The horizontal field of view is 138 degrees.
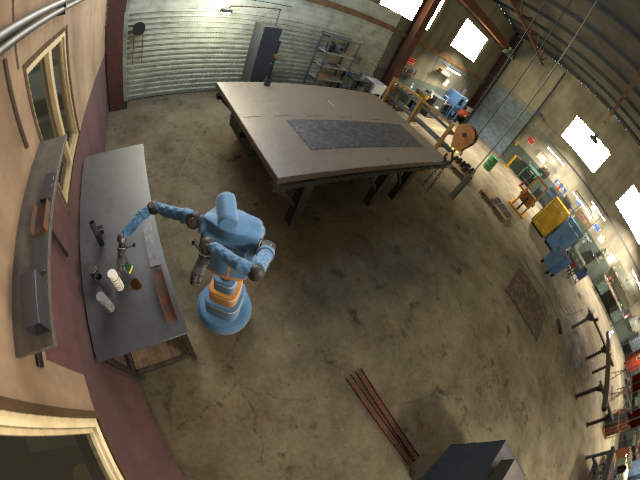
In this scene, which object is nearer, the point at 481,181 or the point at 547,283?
the point at 547,283

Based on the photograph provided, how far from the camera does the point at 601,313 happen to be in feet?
22.728

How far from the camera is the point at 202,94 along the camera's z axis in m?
5.038

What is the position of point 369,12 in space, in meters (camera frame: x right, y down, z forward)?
(1.313, -6.033, 5.163)

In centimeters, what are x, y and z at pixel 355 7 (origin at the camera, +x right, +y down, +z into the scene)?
(90.0, -589.4, 489.6)

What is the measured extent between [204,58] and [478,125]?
13.357 meters

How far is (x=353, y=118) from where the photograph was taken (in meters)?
4.166

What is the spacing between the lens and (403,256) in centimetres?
409.2

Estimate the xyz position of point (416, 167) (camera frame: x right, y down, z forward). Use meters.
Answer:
(1.652, -1.241, 4.242)

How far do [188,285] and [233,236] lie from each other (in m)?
1.567

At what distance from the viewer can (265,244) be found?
61.98 inches

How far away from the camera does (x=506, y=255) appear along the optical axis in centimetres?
548.7

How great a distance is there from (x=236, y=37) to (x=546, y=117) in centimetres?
1340.5

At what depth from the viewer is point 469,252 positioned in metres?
4.883

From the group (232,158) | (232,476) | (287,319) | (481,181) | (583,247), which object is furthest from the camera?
(583,247)

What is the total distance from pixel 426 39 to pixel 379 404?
1002.4cm

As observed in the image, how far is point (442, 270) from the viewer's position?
13.920 ft

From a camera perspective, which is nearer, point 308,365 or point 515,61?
point 308,365

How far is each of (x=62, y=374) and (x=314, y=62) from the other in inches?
296.93

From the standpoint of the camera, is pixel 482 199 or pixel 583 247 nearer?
pixel 482 199

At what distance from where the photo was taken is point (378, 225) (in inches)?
169.81

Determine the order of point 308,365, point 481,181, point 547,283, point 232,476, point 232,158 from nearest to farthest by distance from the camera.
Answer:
point 232,476
point 308,365
point 232,158
point 547,283
point 481,181

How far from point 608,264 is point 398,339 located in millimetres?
13554
